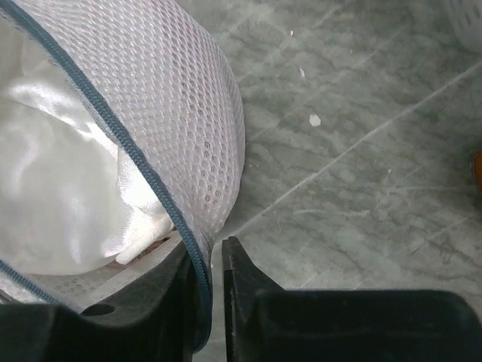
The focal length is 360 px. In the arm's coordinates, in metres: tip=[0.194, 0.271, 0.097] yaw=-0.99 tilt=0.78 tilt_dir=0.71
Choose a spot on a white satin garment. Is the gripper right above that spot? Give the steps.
White satin garment: pixel (47, 192)
Going straight down, the gripper lands at: (234, 215)
Offset right in the picture ≈ -0.081 m
Offset up in the picture ≈ 0.020 m
Picture right, in the arm's axes = (cos(yaw), sin(yaw)) = (cos(-0.99), sin(-0.99)) = (0.549, -0.836)
Picture up, in the arm's axes = (-sin(yaw), cos(yaw)) = (0.836, 0.549)
Move = offset right · picture right + offset up · picture up = -0.081 · (0.549, -0.836) + 0.020 · (0.836, 0.549) = (-0.028, 0.079) m
Target = tip + move = (0.194, 0.271) + (-0.028, 0.079) = (0.166, 0.350) m
Distance to move = √((-0.028)² + 0.079²) = 0.084 m
Lined up (within 0.02 m)? 0.084 ≥ 0.02, so no
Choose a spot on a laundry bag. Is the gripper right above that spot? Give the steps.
Laundry bag: pixel (59, 136)
Going straight down, the gripper lands at: (234, 215)
Offset right in the picture ≈ -0.077 m
Offset up in the picture ≈ 0.046 m
Picture right, in the arm's axes = (cos(yaw), sin(yaw)) = (cos(-0.99), sin(-0.99)) = (0.549, -0.836)
Picture up, in the arm's axes = (-sin(yaw), cos(yaw)) = (0.836, 0.549)
Move = offset right · picture right + offset up · picture up = -0.077 · (0.549, -0.836) + 0.046 · (0.836, 0.549) = (-0.004, 0.090) m
Target = tip + move = (0.194, 0.271) + (-0.004, 0.090) = (0.190, 0.361) m
Distance to move = √((-0.004)² + 0.090²) = 0.090 m
Lined up (within 0.02 m)? 0.090 ≥ 0.02, so no
